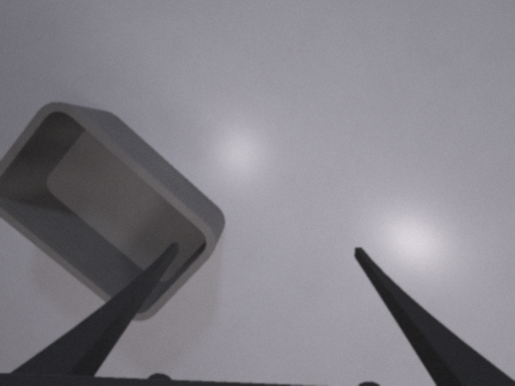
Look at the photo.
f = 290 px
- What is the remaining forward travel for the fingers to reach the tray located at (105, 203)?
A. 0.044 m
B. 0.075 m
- B
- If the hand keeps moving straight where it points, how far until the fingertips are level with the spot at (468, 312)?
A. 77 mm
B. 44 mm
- A
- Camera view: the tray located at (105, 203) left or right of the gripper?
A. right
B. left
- B
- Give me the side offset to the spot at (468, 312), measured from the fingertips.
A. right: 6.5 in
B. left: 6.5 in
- A
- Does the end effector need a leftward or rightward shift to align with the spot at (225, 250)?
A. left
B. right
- A
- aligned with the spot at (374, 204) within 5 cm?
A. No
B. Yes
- A
